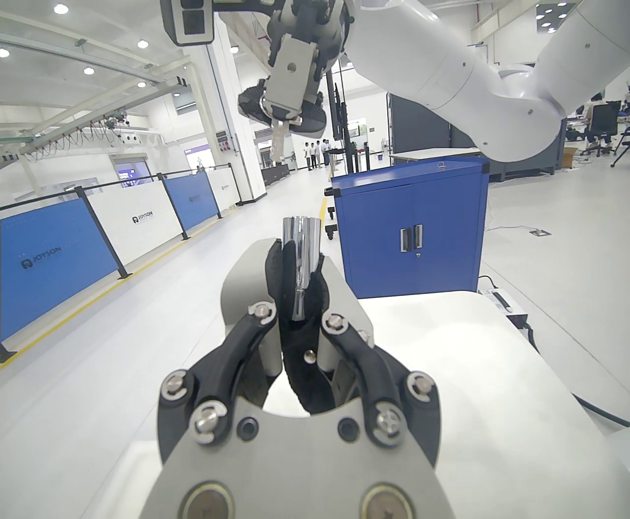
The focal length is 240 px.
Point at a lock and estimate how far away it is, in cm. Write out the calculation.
Location: (300, 255)
Edges: (298, 320), (302, 216)
Size in the image = sqrt((302 - 298)^2 + (320 - 216)^2) = 104 px
Physical size ≈ 5.0 cm
Depth = focal length * physical size / size in the image = 240 * 5.0 / 104 = 11.5 cm
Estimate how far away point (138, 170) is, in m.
5.641
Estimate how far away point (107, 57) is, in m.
4.102
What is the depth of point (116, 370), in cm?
142.3
